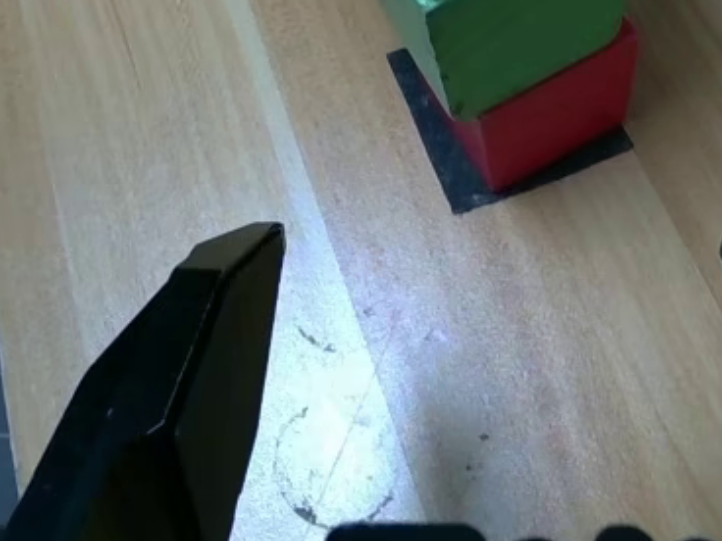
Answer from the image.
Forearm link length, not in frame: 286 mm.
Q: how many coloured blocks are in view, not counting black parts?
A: Two blocks
Q: Work out how far the surface at (422, 306) is from the camera's viewpoint. Reply in plain English.
A: The camera is 19 cm from the surface at (422, 306).
Q: Estimate the distance that separates the green block at (522, 14) and the red block at (552, 108). Reply in plain English.
A: Roughly 4 cm in a straight line.
Q: The red block at (552, 108) is how far from the camera? Reply in plain English.
A: About 17 cm.
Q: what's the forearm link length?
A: The forearm link is 286 mm long.
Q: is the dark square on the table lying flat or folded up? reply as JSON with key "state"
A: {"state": "flat"}
Q: Give me the range from the camera to the green block at (522, 14). Reply in plain English.
A: Looks like 14 cm.
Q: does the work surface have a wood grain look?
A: Yes, it does
